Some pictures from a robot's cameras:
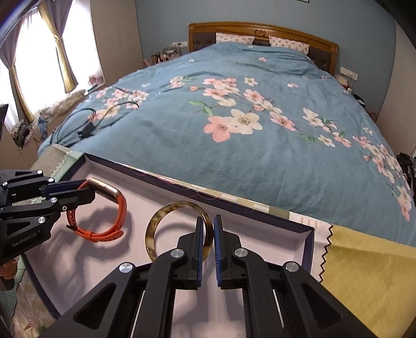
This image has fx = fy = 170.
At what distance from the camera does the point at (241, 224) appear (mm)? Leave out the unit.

142

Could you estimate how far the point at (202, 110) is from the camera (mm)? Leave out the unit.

398

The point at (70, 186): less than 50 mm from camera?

No

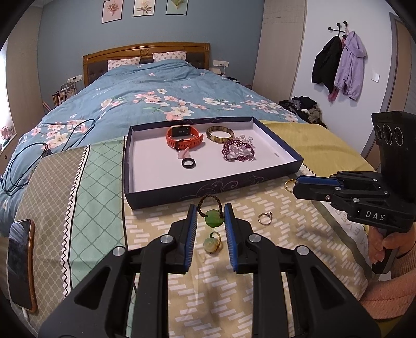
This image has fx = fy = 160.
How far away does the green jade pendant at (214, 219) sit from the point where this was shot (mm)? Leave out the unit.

129

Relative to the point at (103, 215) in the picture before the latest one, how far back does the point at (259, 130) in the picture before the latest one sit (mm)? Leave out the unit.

213

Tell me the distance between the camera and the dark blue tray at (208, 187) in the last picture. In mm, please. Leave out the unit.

211

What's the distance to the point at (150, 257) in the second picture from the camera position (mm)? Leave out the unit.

64

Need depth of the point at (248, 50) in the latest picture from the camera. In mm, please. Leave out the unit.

2054

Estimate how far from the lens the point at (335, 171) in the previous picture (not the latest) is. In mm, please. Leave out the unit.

296

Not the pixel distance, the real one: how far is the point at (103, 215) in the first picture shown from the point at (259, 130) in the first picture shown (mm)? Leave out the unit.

356

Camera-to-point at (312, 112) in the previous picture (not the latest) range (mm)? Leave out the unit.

537

